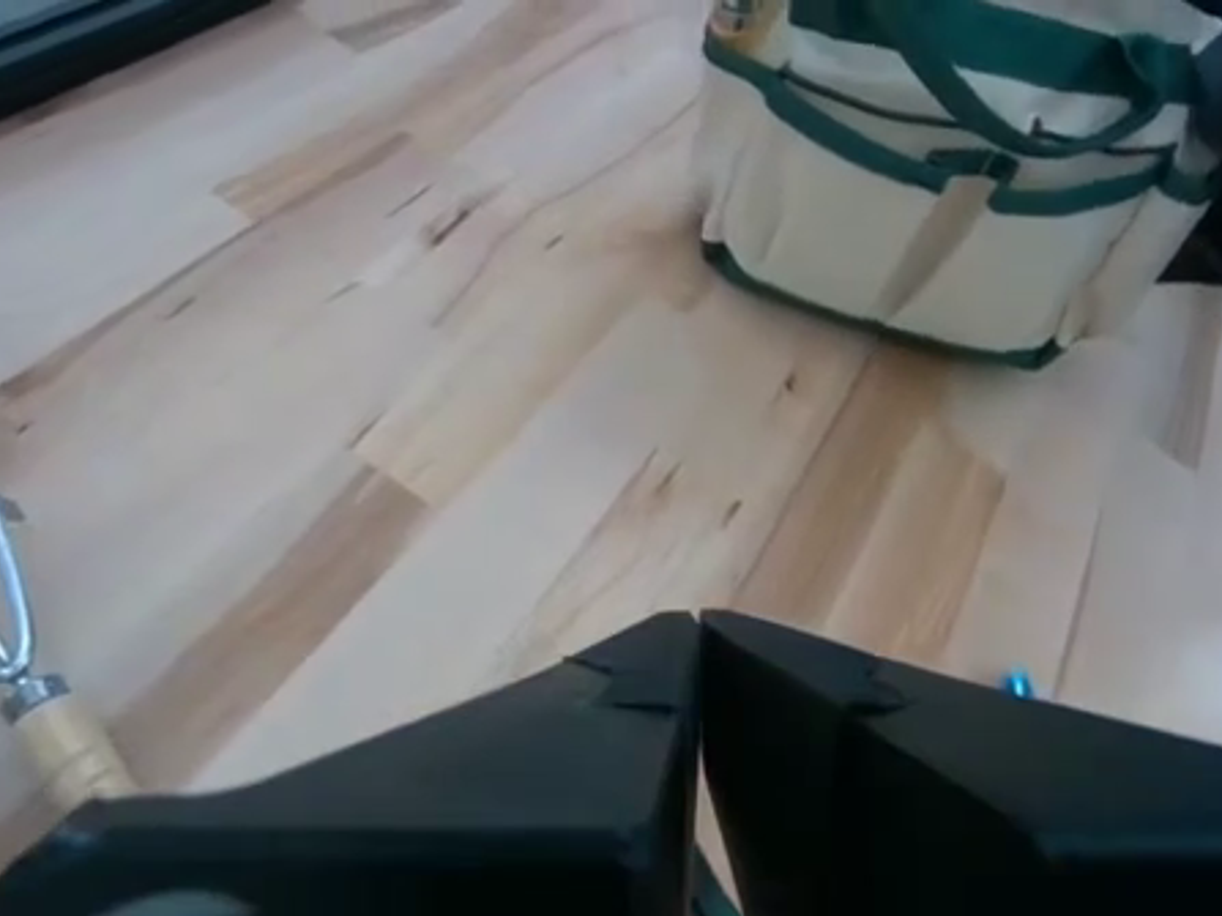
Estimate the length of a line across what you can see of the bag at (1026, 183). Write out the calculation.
Physical span ≈ 18.5 cm
Edge pixels: (698, 183), (1209, 183)
Apparent span = 1209 - 698 = 511 px
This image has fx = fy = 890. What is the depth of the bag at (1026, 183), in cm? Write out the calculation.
Depth = focal length × physical span / apparent span = 890 × 18.5 / 511 = 32.2 cm
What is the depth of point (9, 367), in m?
0.276
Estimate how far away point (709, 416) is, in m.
0.353
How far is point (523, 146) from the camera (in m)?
0.408
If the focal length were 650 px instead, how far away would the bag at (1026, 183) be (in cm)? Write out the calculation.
Depth = focal length × physical span / apparent span = 650 × 18.5 / 511 = 23.5 cm
